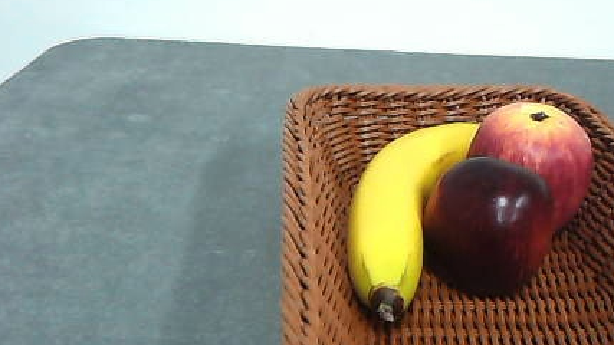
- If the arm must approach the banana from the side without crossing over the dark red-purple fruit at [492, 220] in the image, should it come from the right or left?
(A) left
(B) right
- (A)
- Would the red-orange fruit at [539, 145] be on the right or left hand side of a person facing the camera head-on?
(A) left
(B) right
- (A)
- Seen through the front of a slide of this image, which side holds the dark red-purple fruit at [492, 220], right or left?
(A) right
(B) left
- (A)
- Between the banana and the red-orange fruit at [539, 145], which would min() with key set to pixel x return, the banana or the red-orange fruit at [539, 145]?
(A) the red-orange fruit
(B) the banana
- (B)
